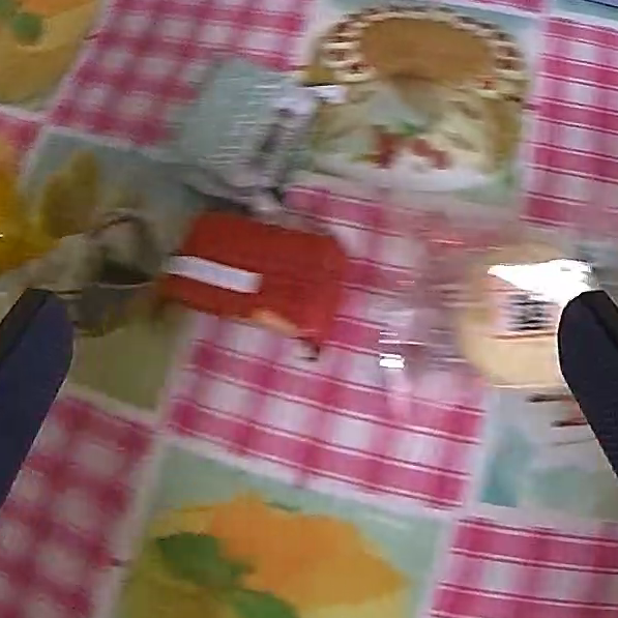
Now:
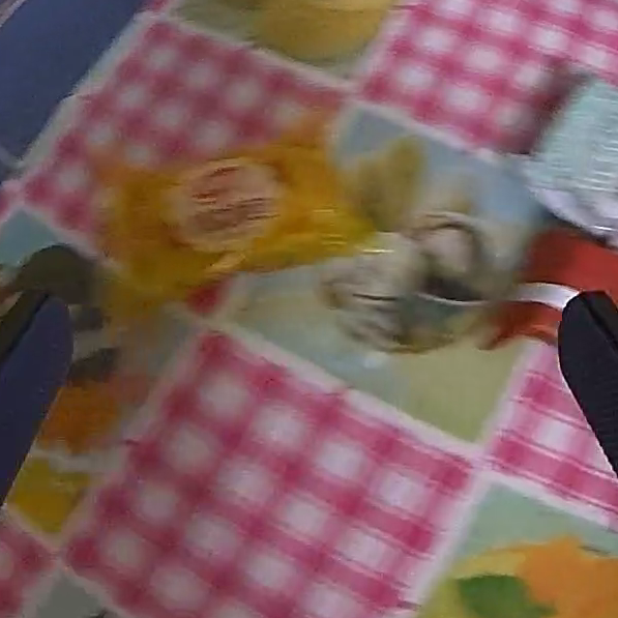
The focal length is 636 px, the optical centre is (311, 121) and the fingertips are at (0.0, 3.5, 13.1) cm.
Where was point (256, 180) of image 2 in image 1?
out of view
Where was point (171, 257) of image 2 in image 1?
out of view
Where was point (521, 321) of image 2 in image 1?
[167, 293]
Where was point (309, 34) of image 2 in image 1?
[18, 78]
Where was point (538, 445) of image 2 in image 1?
[211, 408]
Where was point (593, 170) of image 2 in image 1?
[222, 145]
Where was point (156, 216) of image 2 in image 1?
out of view
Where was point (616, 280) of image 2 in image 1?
[262, 245]
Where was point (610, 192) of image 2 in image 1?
[240, 162]
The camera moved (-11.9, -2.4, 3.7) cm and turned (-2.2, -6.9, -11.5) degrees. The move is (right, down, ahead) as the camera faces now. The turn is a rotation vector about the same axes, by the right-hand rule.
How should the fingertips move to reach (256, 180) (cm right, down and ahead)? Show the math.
Match in image 1: out of view, so can't triangulate
Depth: about 22.8 cm
Right of the camera = (x - centre x) * depth / focal length = (256 - 311) * 22.8 / 636 = -2.0 cm
Down from the camera = (y - centre y) * depth / focal length = (180 - 121) * 22.8 / 636 = 2.1 cm
Offset = (right, down, depth) - fingertips = (-2.0, 2.1, 22.8) - (0.0, 3.5, 13.1) = (-2.0, -1.4, 9.7) cm
Is that point where the fingertips would close? no
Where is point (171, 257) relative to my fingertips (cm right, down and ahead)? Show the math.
Match in image 1: out of view, so can't triangulate
Depth: about 22.4 cm
Right of the camera: about -5.1 cm
Down from the camera: about 5.0 cm
Offset = (right, down, depth) - fingertips = (-5.1, 5.0, 22.4) - (0.0, 3.5, 13.1) = (-5.1, 1.5, 9.3) cm
Is that point where the fingertips would close? no
